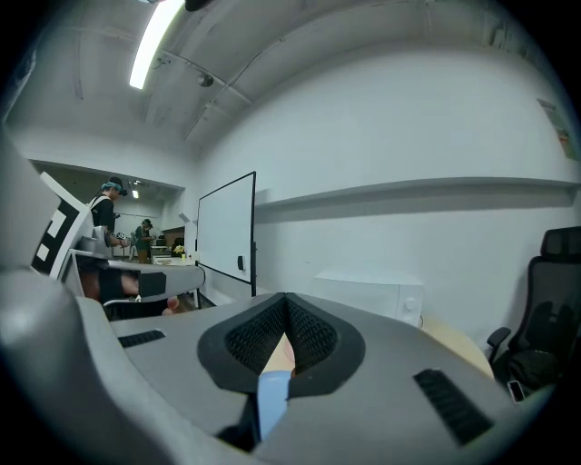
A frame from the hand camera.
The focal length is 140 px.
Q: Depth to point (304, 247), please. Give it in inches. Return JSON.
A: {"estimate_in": 43}
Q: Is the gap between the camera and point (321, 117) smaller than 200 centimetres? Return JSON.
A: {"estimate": true}
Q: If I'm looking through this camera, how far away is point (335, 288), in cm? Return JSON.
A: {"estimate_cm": 53}
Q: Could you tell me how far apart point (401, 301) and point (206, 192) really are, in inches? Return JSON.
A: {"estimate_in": 96}
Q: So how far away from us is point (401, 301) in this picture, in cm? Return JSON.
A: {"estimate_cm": 38}
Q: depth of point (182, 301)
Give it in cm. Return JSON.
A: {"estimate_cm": 196}
